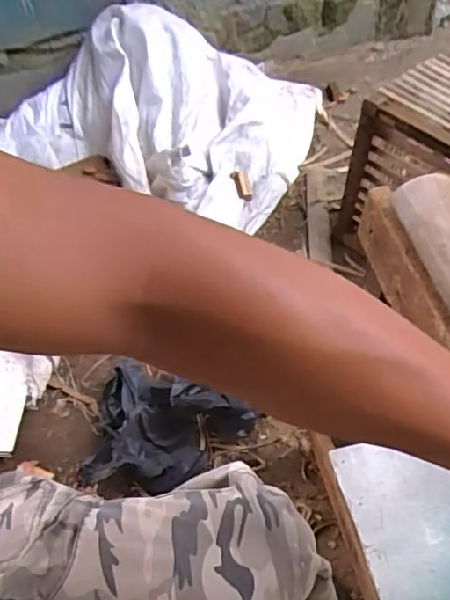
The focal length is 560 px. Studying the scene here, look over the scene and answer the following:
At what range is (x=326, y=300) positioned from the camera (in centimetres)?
24.0

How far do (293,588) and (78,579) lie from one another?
0.463ft

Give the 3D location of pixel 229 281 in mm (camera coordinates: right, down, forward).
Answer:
(2, -5, 224)

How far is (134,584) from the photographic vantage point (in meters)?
0.33

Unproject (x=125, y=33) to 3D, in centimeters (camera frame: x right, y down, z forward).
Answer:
(-20.8, -53.9, 133.8)

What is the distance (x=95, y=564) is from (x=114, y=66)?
1249 millimetres

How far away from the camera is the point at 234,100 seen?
139.3 centimetres

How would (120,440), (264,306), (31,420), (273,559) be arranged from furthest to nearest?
(31,420) > (120,440) > (273,559) > (264,306)

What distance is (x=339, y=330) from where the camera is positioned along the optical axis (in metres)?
0.23

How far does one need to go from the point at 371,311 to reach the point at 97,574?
24.7 cm

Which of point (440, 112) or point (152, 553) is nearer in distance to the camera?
point (152, 553)

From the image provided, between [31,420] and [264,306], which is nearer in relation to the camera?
[264,306]

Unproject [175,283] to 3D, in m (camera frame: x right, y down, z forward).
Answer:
(-0.019, -0.004, 0.222)

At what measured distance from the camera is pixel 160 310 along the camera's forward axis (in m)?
0.23

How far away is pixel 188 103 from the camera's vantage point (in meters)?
1.31

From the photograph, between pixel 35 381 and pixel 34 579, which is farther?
pixel 35 381

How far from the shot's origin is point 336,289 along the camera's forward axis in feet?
0.80

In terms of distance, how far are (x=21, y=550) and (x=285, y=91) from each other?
4.552 ft

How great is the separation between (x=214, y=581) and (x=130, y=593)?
0.06 metres

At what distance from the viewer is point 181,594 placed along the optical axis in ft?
1.06

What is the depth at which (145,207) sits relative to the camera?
24.1 cm

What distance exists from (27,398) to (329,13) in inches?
52.15

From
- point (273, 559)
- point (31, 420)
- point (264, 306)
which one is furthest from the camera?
point (31, 420)
